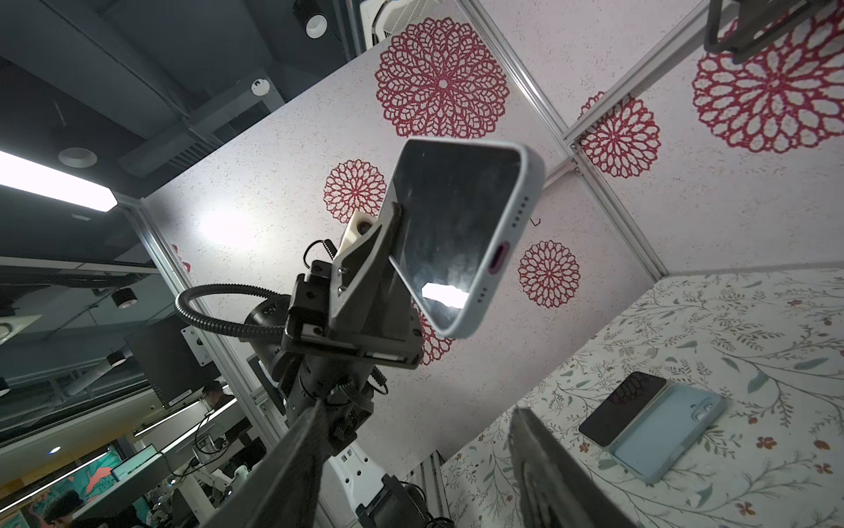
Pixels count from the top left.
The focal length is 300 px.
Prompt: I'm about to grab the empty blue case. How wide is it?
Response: 0.08 metres

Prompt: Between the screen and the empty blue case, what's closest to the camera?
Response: The screen

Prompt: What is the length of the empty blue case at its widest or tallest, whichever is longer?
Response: 0.15 metres

